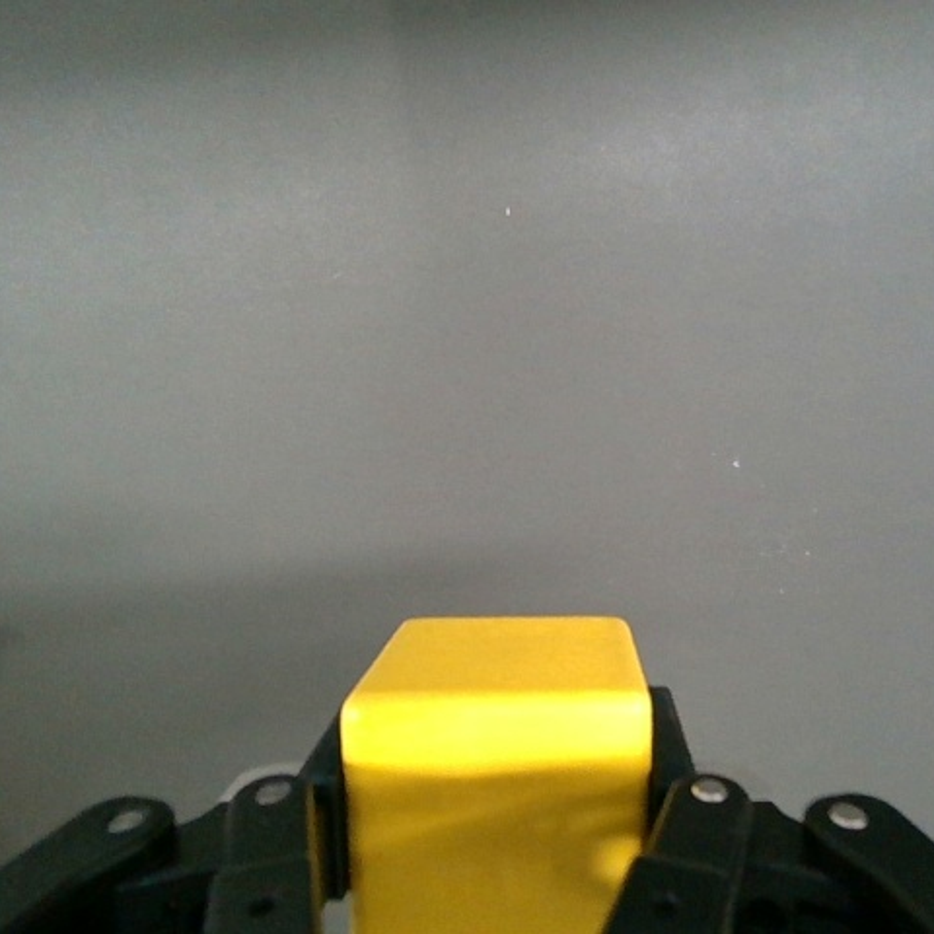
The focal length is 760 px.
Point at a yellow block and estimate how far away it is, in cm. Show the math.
Position in the image: (497, 734)
Edges: (347, 775), (646, 775)
Size in the image = 646 - 347 = 299 px
True size ~ 5.0 cm
Distance from the camera = focal length * true size / size in the image = 760 * 5.0 / 299 = 12.7 cm
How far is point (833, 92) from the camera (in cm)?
48.7
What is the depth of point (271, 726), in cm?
59.5
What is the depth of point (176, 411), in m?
0.55
